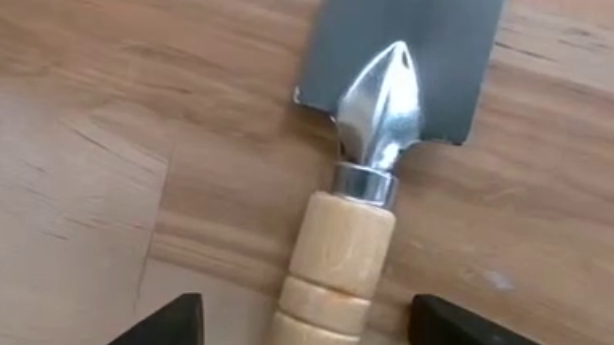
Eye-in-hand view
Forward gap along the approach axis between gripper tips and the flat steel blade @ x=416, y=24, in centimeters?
1cm
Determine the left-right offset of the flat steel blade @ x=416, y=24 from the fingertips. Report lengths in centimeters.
Right by 2cm
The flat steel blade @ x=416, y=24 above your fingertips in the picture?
Yes
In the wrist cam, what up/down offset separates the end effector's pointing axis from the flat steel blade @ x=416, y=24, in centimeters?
Up by 6cm
